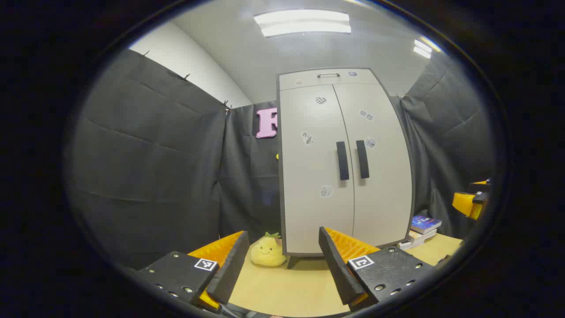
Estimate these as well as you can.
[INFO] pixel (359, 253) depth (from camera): 7.3 centimeters
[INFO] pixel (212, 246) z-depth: 8.8 centimeters
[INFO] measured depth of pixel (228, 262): 6.9 centimeters
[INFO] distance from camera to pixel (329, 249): 9.2 centimeters
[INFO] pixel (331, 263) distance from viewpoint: 7.6 centimeters
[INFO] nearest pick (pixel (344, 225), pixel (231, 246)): pixel (231, 246)
